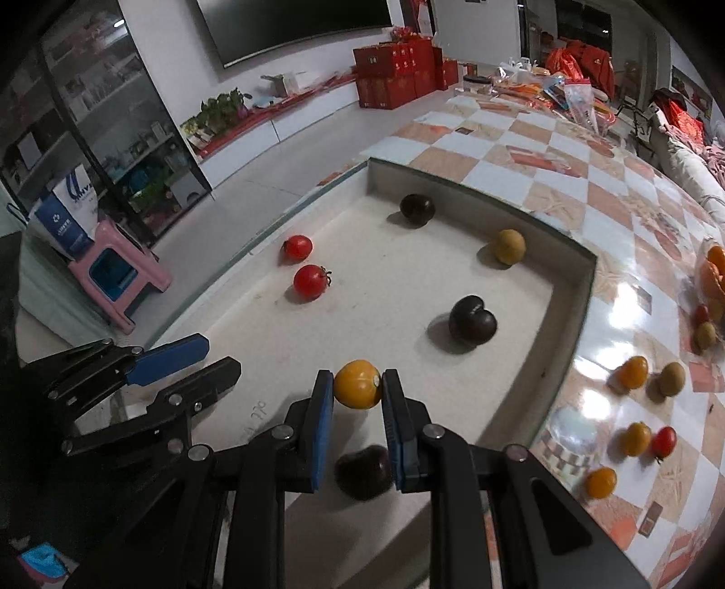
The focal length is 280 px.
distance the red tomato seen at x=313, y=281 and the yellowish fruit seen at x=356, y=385 0.088 meters
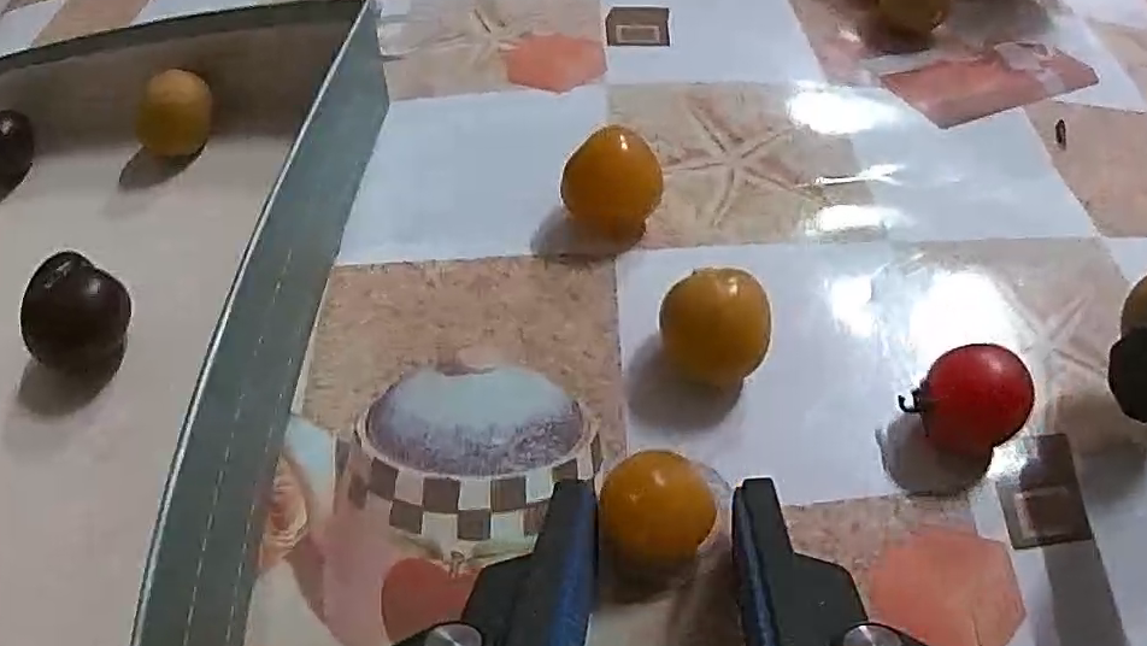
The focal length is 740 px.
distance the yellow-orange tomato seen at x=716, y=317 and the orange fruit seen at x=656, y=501 0.037 meters
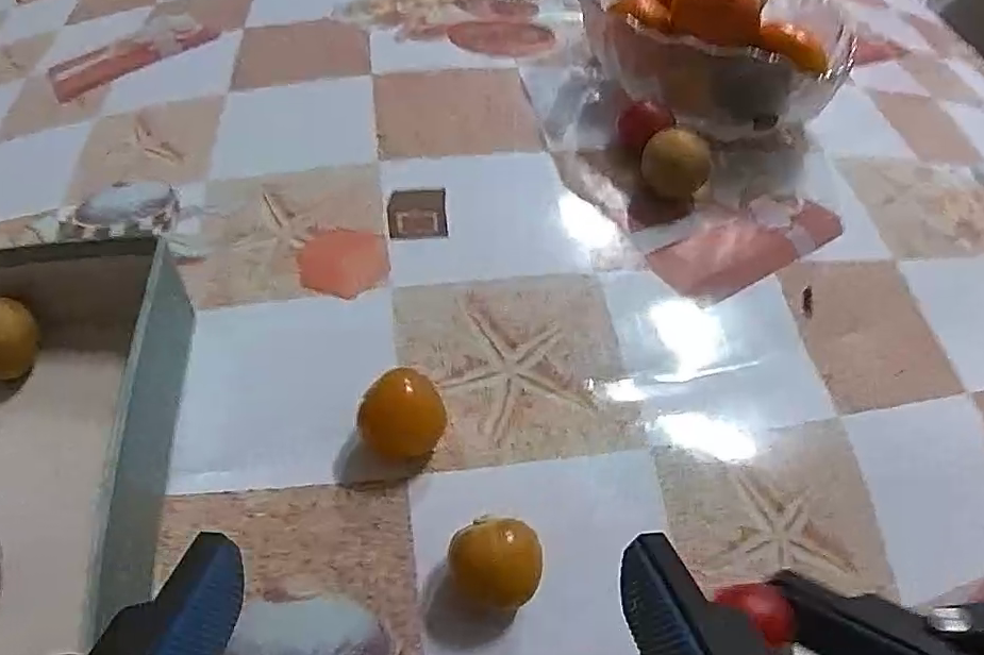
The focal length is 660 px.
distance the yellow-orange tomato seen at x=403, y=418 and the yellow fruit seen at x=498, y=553 0.041 meters
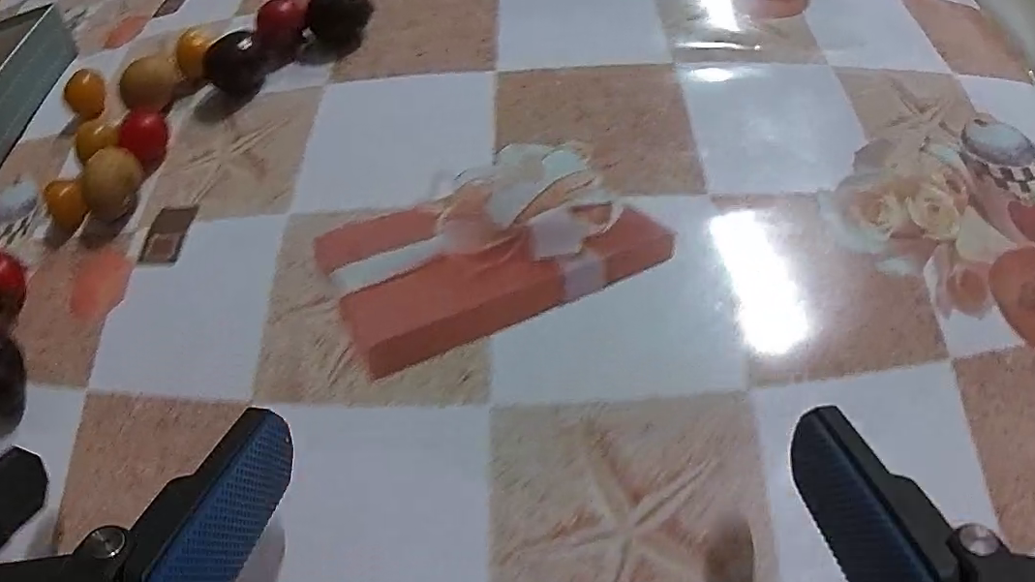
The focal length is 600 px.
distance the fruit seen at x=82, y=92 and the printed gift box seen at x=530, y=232 0.220 meters
